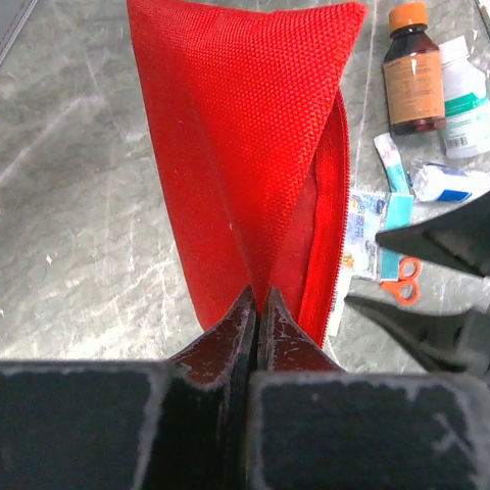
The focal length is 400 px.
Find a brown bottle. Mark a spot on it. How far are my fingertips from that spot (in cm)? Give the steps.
Where the fingertips would meet: pixel (284, 298), depth ~ 14.9 cm
Brown bottle: pixel (411, 61), depth ~ 30.8 cm
Ahead = object depth - fingertip depth = 30.8 - 14.9 = 15.9 cm
Right of the fingertips ~ 10.1 cm
Down from the fingertips ~ -16.3 cm
Total distance = sqrt(ahead**2 + right**2 + down**2) = sqrt(15.9**2 + 10.1**2 + (-16.3)**2) = 24.9 cm
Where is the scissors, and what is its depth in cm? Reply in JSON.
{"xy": [405, 290], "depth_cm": 38.0}
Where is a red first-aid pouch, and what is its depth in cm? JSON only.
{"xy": [246, 111], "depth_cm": 10.8}
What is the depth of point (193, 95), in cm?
12.2
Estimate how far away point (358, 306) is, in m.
0.24
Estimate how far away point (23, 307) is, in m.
0.23
